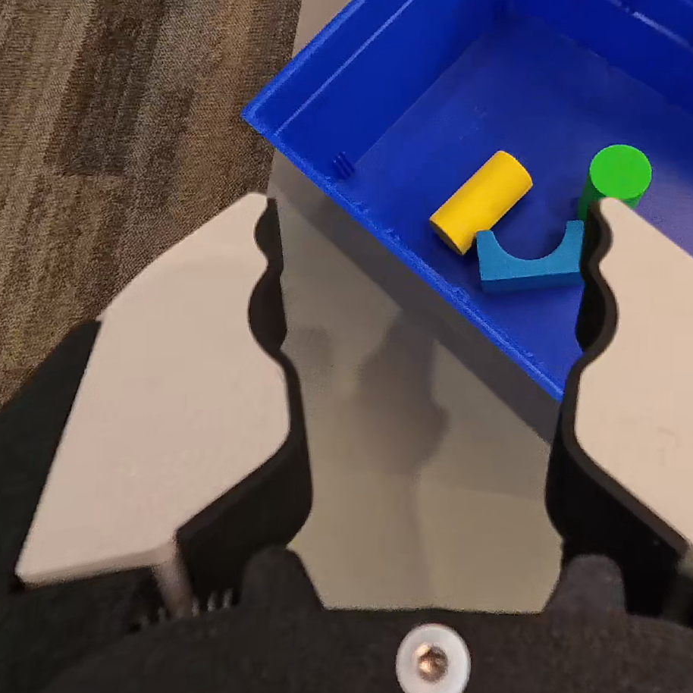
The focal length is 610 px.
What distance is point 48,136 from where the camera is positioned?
1.429 meters

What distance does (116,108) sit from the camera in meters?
1.392

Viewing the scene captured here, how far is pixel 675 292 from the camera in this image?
91 millimetres

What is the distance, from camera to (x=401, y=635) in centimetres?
5.6

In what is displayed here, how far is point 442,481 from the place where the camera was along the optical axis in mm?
353

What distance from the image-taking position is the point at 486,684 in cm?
5.3

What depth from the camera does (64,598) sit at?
0.067 m

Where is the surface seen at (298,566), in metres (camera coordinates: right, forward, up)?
(-0.004, 0.066, -0.020)

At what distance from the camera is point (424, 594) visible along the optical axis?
1.140ft

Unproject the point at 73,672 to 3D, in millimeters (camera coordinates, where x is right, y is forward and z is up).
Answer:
(-21, 59, -25)

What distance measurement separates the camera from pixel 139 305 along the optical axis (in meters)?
0.099
